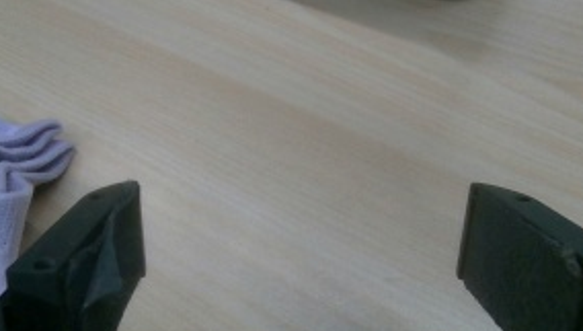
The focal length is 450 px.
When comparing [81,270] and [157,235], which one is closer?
[81,270]

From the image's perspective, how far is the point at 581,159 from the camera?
170 millimetres

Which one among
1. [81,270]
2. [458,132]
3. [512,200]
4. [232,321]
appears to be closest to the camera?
[81,270]

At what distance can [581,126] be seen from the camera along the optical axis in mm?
178

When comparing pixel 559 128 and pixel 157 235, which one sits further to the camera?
pixel 559 128

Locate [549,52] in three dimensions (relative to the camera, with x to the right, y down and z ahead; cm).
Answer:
(11.0, -4.8, 19.9)

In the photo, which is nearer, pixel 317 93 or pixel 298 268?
pixel 298 268

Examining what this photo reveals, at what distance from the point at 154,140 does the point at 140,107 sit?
0.02m

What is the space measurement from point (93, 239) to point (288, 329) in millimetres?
78

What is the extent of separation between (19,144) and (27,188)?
0.064ft

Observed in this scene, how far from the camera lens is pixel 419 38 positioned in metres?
0.20

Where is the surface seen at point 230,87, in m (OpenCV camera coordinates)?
(-0.025, -0.032, 0.184)

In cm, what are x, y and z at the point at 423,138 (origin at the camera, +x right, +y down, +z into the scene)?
(5.0, -1.0, 17.3)

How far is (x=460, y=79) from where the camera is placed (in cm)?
19.0

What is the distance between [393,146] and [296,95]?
44mm

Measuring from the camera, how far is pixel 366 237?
0.15 metres

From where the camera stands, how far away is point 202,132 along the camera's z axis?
0.562 feet

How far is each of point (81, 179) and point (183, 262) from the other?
51 mm

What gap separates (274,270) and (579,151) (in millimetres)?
122

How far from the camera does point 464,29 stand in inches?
8.11

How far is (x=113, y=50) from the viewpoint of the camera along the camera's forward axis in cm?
19.3

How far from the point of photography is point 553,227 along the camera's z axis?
0.261 feet

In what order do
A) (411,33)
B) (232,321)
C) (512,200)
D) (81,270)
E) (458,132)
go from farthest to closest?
1. (411,33)
2. (458,132)
3. (232,321)
4. (512,200)
5. (81,270)
